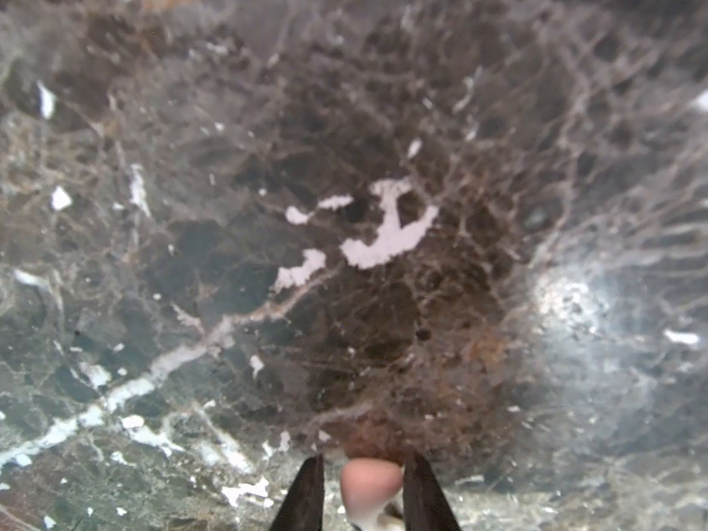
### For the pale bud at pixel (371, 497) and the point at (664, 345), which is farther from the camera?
pale bud at pixel (371, 497)

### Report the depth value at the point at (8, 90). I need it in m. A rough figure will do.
0.08

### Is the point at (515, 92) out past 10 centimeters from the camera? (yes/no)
No

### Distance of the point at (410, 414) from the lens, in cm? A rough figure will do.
9

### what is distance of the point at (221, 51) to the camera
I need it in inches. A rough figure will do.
3

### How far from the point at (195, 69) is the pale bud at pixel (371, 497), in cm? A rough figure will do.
10

